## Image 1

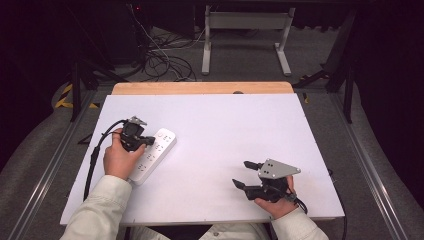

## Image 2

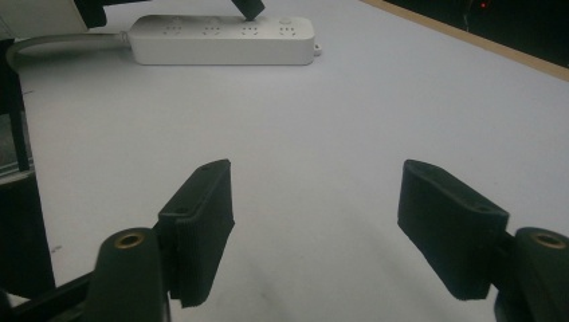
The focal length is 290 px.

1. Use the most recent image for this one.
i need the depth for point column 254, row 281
6.2 inches or so.
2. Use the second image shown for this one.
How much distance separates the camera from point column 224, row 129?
About 9.7 inches from the camera.
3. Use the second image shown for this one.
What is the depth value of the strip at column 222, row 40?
Close to 12.2 inches.
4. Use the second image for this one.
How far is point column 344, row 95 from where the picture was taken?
The depth is 11.6 inches.
